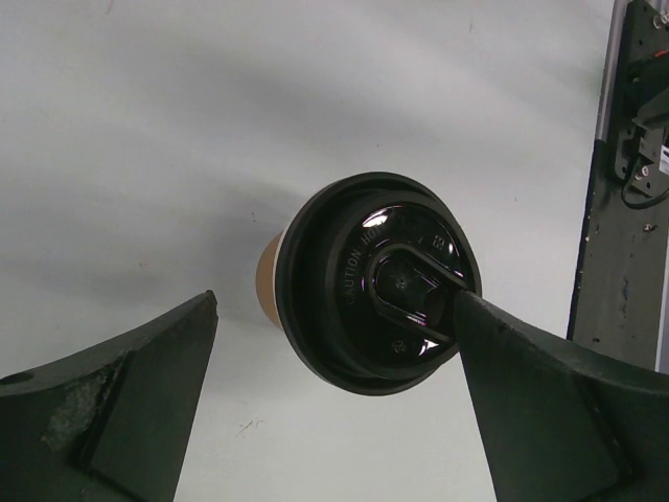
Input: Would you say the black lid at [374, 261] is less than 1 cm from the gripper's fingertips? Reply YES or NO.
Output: NO
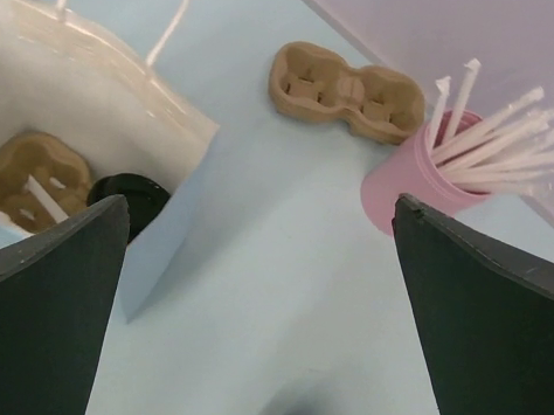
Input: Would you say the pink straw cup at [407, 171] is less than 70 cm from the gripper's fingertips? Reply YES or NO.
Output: YES
